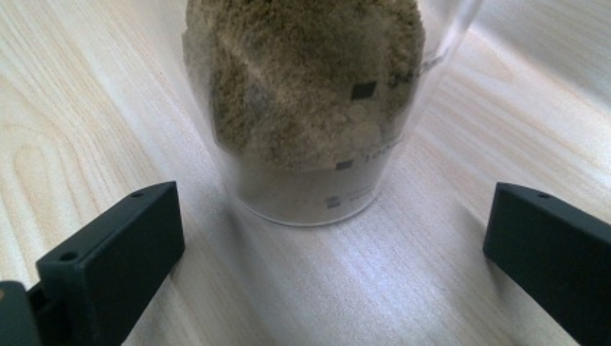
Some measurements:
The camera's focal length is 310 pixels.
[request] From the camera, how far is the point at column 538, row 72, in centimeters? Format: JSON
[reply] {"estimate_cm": 14.0}
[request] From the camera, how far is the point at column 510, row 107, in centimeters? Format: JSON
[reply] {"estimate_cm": 12.7}
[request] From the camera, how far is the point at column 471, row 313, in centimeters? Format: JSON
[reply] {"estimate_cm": 8.6}
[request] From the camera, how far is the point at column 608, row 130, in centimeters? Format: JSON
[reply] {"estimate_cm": 12.3}
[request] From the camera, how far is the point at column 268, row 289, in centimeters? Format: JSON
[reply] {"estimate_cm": 8.8}
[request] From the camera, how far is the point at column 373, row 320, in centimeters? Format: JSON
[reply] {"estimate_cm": 8.4}
